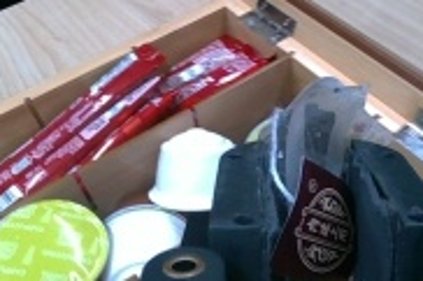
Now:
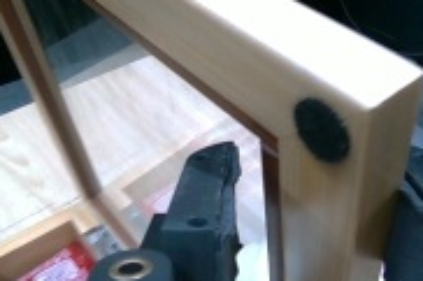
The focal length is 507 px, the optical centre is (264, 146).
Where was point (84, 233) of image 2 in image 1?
[239, 17]
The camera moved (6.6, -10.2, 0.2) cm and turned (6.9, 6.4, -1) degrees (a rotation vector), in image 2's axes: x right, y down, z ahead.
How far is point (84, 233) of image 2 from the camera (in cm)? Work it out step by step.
Same point in image 1: (239, 17)
Lens distortion: small
Corrected for the turn = (239, 17) rotated by (-6.9, -6.4, 1) degrees = (185, 78)
Shift in y = 78 - 233 = -155 px
Pixels from centre = 78 - 146 = -68 px
Depth = (focal length * move down - pixels from centre * move ahead) / shift = (507 * (-10.2) - (-68) * 0.2) / (-155) = (-5171.4 - (-13.6)) / (-155) = -5157.8 / (-155) = 33.3 cm
